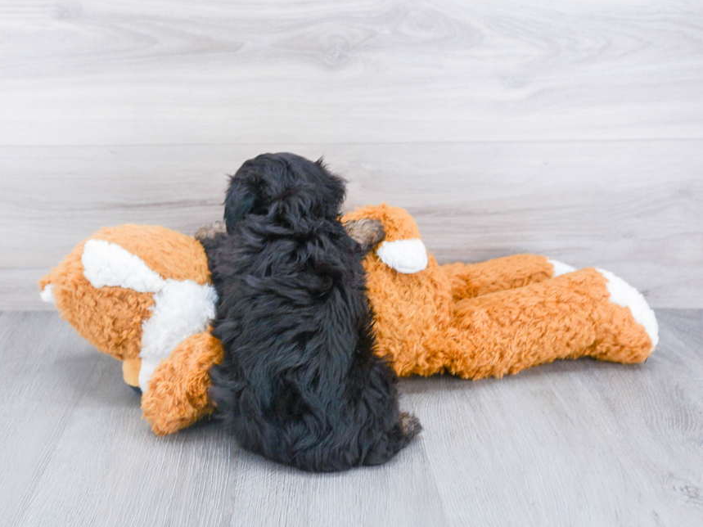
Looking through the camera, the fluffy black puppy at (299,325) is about 58.7 centimetres away.
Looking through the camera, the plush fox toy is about 69.1 centimetres away.
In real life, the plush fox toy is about 53.7 centimetres long.
